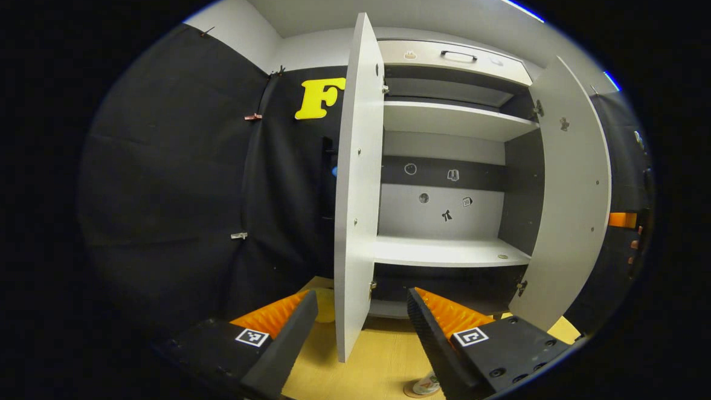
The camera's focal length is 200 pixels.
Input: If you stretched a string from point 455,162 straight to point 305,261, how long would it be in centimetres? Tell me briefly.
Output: 70.7 cm or so.
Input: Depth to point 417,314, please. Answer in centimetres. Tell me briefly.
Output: Roughly 10.3 cm from the viewpoint.
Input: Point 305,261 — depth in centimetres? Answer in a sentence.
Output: That's 76.2 cm.
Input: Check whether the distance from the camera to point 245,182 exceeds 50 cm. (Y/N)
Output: Y.
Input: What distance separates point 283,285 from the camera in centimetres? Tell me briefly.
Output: Estimated at 78.6 cm.
